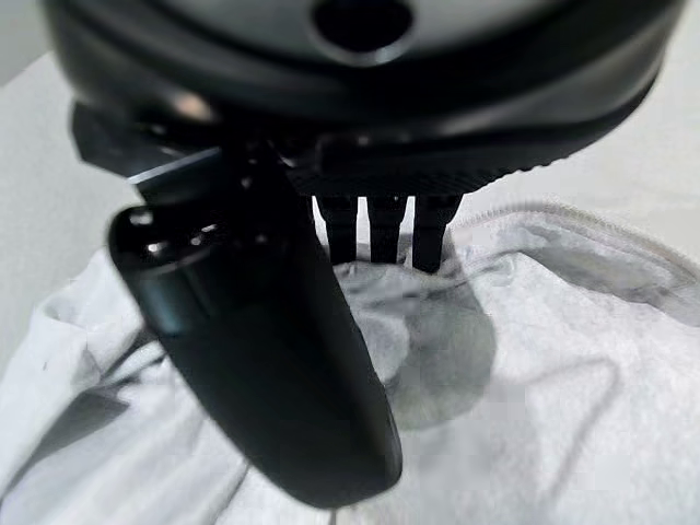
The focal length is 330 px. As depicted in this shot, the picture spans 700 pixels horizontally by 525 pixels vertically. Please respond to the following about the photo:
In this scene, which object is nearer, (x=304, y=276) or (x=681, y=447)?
(x=304, y=276)

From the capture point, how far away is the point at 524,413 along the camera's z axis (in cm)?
14.8

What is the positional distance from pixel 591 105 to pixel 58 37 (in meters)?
0.105

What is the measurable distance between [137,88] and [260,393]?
0.207 ft

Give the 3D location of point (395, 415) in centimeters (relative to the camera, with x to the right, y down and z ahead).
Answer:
(2.0, 6.2, 14.5)

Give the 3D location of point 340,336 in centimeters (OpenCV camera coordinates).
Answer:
(-0.2, 1.4, 7.2)

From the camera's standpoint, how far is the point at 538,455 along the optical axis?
0.143 metres

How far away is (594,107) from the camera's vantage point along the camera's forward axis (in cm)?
6.3

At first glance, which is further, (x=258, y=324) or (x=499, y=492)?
(x=499, y=492)

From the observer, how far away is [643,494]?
5.30 inches

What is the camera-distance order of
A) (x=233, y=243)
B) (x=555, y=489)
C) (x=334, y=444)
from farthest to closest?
(x=555, y=489) > (x=334, y=444) > (x=233, y=243)

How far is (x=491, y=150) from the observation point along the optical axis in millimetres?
65

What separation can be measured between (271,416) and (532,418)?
0.131 meters

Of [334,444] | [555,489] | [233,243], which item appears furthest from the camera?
[555,489]

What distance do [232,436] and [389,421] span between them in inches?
1.69

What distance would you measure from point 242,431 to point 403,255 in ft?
0.349

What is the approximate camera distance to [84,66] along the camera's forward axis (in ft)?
0.207

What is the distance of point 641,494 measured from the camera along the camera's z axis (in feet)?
0.442

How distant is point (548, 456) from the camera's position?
143mm

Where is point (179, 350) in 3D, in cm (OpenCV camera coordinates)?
(-3.1, 1.4, 6.1)

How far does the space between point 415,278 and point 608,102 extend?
81mm

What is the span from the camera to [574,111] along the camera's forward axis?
62mm

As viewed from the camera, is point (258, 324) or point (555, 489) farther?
point (555, 489)
